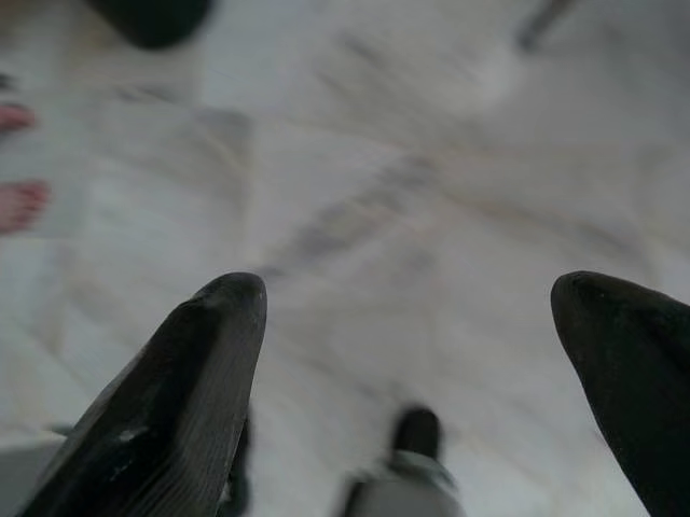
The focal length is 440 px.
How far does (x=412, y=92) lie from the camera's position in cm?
81.7

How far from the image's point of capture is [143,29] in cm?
83.2

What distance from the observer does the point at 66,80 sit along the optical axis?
3.056 ft

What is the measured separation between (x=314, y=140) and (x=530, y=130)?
16.03 inches

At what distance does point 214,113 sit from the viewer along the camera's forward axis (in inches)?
33.52

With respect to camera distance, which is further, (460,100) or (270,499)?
(460,100)

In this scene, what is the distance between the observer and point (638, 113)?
2.731 ft

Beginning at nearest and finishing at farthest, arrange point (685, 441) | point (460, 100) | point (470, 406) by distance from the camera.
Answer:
point (685, 441) < point (470, 406) < point (460, 100)

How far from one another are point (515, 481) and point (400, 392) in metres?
0.188

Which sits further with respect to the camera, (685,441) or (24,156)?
(24,156)

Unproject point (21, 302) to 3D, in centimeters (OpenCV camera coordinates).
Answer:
(-62.9, 10.0, 85.3)

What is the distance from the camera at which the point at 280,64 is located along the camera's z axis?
853mm

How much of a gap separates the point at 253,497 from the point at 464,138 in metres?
0.690

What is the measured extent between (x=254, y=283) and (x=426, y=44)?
0.857 metres

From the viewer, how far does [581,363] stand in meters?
0.089

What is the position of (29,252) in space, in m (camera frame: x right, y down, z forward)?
(-0.623, 0.003, 0.868)

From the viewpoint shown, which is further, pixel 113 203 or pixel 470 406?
pixel 113 203

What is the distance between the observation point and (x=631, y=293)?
0.076m

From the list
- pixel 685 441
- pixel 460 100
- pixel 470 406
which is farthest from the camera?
pixel 460 100

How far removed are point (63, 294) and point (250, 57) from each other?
58.8cm

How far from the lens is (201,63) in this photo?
34.58 inches

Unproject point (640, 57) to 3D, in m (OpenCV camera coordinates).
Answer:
(0.583, -0.377, 0.846)

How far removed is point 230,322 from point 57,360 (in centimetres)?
92.5
